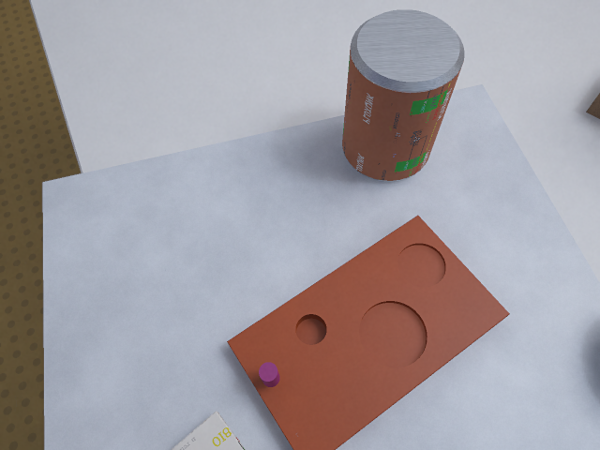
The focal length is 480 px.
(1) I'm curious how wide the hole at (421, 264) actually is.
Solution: 34 mm
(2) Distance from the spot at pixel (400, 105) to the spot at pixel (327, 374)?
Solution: 180 mm
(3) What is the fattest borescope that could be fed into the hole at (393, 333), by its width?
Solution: 45 mm
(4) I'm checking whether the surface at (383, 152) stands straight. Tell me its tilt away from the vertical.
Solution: 0°
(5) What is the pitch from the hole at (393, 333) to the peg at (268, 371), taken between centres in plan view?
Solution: 86 mm
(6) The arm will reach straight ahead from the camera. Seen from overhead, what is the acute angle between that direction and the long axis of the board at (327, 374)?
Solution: 59°
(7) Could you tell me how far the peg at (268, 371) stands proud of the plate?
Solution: 21 mm
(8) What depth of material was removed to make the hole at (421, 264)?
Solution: 3 mm
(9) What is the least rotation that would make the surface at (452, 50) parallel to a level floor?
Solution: 0°
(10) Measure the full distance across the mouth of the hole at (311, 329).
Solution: 21 mm
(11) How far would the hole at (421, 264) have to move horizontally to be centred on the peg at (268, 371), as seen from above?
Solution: 131 mm
